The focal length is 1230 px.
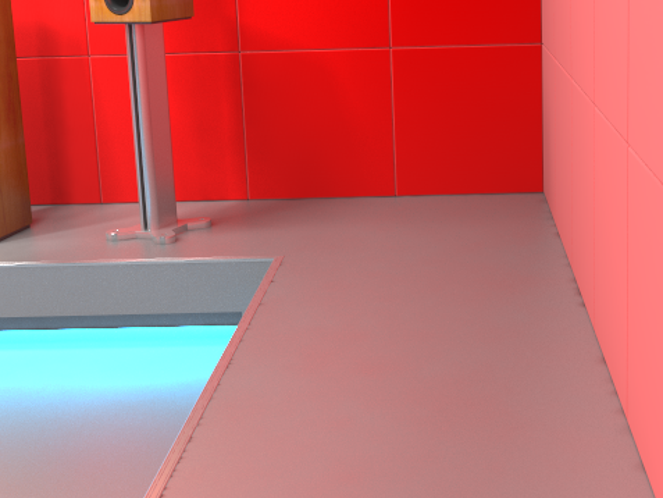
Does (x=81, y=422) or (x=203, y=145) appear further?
(x=203, y=145)

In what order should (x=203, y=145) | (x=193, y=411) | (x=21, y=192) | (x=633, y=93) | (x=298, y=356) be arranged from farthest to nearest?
1. (x=203, y=145)
2. (x=21, y=192)
3. (x=298, y=356)
4. (x=193, y=411)
5. (x=633, y=93)

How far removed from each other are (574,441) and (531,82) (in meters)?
2.11

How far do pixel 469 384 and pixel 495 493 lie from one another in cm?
48

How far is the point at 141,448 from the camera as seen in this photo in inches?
112

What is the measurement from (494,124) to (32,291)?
1.57 m

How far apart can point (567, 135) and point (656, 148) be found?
1.42 meters

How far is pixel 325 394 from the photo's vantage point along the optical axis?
2.40 metres

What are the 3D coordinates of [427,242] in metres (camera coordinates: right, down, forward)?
(0.27, -0.02, 3.52)

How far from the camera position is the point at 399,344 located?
2664 millimetres

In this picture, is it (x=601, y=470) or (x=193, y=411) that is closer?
(x=601, y=470)

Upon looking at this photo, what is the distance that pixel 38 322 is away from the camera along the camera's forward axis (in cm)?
375

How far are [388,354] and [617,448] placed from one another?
0.66 m

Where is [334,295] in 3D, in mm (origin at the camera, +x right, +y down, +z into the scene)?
(8, 114, 3049)

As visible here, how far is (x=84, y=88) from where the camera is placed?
417cm

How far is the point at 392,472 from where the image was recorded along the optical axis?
80.2 inches

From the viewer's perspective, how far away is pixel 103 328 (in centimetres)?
372

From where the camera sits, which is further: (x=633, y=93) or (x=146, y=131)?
(x=146, y=131)

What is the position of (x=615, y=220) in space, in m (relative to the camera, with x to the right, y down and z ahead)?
(0.53, -0.05, 2.26)

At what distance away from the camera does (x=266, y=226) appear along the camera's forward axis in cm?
382

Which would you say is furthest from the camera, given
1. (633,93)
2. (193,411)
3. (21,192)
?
(21,192)

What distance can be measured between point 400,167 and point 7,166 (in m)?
1.25

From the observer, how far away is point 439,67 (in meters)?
4.04
